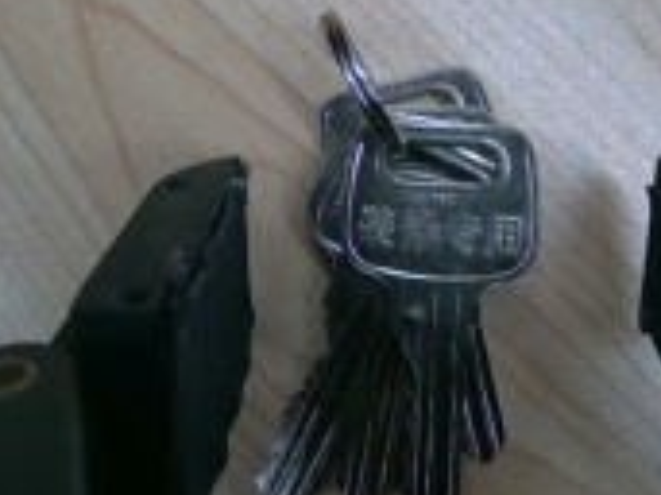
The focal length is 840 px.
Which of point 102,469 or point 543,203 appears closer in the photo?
point 102,469

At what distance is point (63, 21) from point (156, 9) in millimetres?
13

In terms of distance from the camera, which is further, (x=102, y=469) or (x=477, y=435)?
(x=477, y=435)

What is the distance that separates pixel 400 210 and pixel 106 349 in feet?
0.143

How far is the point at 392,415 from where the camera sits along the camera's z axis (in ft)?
0.361

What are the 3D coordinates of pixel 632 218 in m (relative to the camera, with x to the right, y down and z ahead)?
(0.041, -0.004, 0.113)

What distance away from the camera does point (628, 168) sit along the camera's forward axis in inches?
4.44

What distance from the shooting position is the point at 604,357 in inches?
4.48

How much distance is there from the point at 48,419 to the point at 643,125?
8.5 cm

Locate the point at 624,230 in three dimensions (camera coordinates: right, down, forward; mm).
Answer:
(40, -2, 113)

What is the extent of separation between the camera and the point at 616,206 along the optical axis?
11.3 centimetres

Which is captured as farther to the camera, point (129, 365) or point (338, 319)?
point (338, 319)

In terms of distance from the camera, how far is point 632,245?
11.3cm

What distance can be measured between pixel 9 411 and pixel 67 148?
0.189 feet

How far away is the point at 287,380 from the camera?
115mm

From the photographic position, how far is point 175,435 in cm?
7.2

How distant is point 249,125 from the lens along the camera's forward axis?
0.375ft

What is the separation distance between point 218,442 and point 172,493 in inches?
0.40

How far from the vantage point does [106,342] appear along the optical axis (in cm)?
7.0

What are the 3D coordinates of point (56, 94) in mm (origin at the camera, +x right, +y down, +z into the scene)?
(-37, -21, 115)
